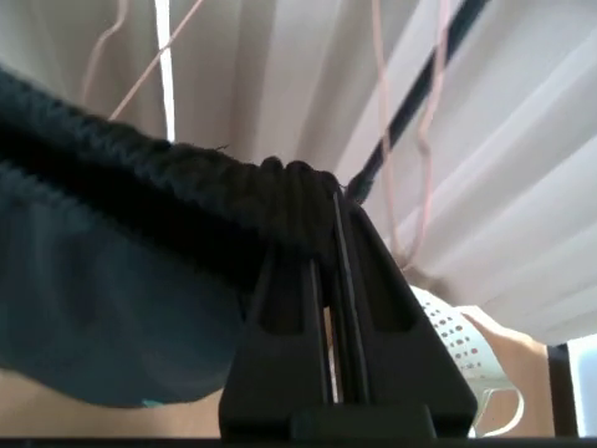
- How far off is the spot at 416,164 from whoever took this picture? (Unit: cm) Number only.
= 89.3
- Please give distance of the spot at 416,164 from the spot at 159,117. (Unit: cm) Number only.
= 58.8
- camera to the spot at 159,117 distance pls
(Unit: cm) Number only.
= 92.8
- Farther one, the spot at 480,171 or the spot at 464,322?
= spot at 464,322
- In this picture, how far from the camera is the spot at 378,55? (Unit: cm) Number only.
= 67.0
